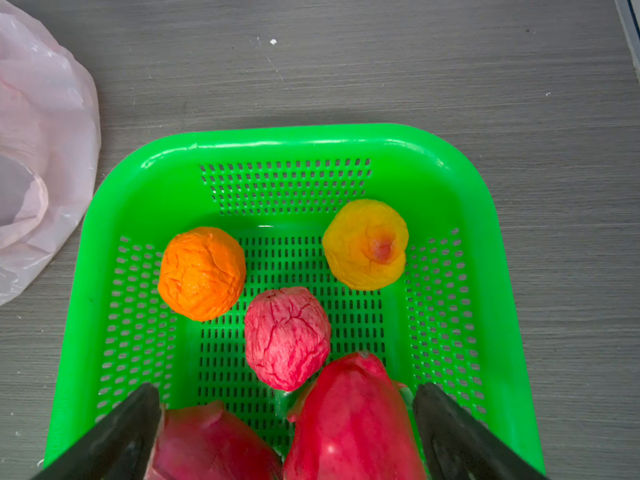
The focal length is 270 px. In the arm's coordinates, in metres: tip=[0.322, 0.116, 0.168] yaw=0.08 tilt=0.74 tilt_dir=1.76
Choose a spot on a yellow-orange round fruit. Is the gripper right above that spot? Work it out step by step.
Yellow-orange round fruit: pixel (203, 257)
Where the gripper would land: (308, 360)
Error right in the image ≈ -0.078 m
Error up in the image ≈ 0.065 m
Image right, in the arm's axes = (cos(yaw), sin(yaw)) = (cos(0.08), sin(0.08)) = (0.997, 0.080)
Image up, in the arm's axes = (-sin(yaw), cos(yaw)) = (-0.080, 0.997)
Move = error right · image right + error up · image up = -0.078 · (0.997, 0.080) + 0.065 · (-0.080, 0.997) = (-0.083, 0.059) m
Goal = tip + move = (0.322, 0.116) + (-0.083, 0.059) = (0.239, 0.175) m
Distance to move = √((-0.083)² + 0.059²) = 0.102 m
Lined up (within 0.02 m)? 0.102 ≥ 0.02, so no
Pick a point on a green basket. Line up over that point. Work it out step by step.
Green basket: pixel (265, 184)
Where the gripper would land: (308, 360)
Error right in the image ≈ -0.034 m
Error up in the image ≈ 0.123 m
Image right, in the arm's axes = (cos(yaw), sin(yaw)) = (cos(0.08), sin(0.08)) = (0.997, 0.080)
Image up, in the arm's axes = (-sin(yaw), cos(yaw)) = (-0.080, 0.997)
Move = error right · image right + error up · image up = -0.034 · (0.997, 0.080) + 0.123 · (-0.080, 0.997) = (-0.044, 0.120) m
Goal = tip + move = (0.322, 0.116) + (-0.044, 0.120) = (0.278, 0.236) m
Distance to move = √((-0.044)² + 0.120²) = 0.128 m
Lined up to begin with (within 0.02 m)? 0.128 ≥ 0.02, so no
